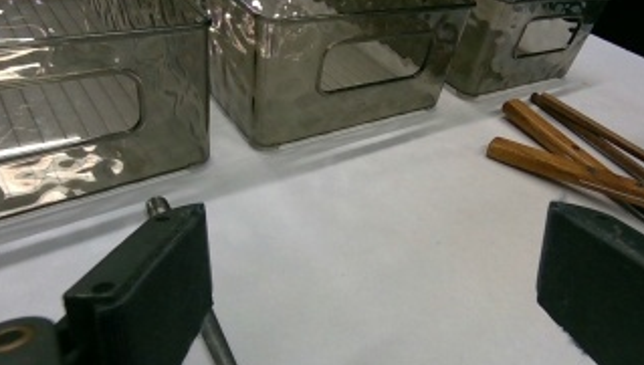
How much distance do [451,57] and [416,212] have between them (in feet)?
0.400

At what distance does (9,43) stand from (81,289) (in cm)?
12.6

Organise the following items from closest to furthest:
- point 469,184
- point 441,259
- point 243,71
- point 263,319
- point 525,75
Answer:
point 263,319 → point 441,259 → point 243,71 → point 469,184 → point 525,75

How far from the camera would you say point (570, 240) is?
85 millimetres

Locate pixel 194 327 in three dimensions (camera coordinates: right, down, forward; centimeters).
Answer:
(-2.6, 2.9, 8.9)

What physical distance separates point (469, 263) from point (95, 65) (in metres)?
0.181

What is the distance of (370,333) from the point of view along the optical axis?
0.170 m

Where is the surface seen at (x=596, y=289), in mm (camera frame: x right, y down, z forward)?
(51, 20, 78)

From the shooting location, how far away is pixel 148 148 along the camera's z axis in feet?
0.677

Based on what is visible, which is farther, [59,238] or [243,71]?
[243,71]

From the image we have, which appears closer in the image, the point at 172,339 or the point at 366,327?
the point at 172,339

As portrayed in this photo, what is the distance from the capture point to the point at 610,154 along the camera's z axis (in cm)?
30.2

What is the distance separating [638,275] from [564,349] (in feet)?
0.425

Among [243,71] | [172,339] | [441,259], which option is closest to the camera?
[172,339]

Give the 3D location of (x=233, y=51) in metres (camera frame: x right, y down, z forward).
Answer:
(-0.047, -0.070, 0.237)

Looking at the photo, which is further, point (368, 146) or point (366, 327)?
point (368, 146)

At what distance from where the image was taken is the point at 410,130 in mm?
293

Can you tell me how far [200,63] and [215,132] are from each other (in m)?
0.066

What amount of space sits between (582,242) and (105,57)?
16.9cm

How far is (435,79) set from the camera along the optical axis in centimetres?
29.7

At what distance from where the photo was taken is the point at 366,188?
9.41 inches

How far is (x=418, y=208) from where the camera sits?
232mm

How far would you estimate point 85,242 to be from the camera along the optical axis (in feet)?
0.607
